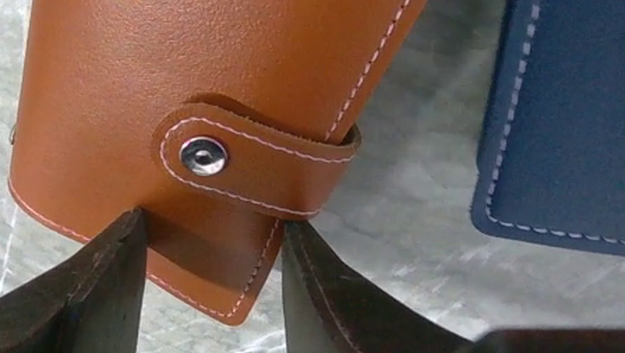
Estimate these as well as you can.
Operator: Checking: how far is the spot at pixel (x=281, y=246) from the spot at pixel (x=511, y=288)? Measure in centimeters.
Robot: 6.1 centimeters
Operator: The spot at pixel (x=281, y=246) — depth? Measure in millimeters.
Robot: 138 millimeters
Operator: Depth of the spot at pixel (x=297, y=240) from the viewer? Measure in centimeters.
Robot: 12.1 centimeters
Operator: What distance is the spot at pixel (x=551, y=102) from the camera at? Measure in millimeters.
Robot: 108 millimeters
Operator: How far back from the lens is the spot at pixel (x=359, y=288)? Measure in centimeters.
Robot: 9.6 centimeters
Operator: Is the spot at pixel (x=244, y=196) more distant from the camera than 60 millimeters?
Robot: yes
